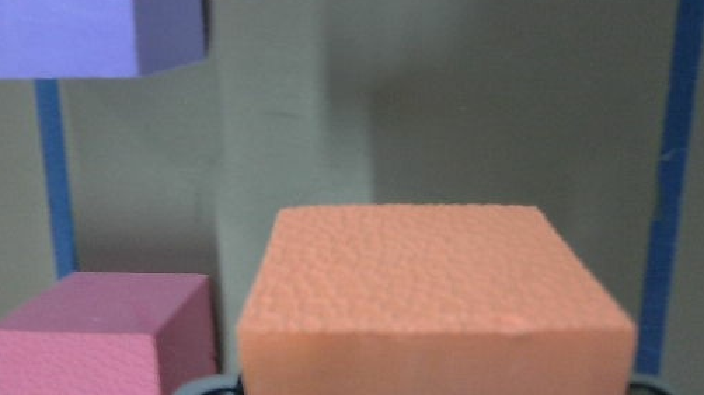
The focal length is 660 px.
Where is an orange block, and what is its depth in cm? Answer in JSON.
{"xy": [436, 356], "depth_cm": 9.6}
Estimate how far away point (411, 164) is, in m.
0.25
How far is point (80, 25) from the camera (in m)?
0.18
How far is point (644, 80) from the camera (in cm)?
23.4
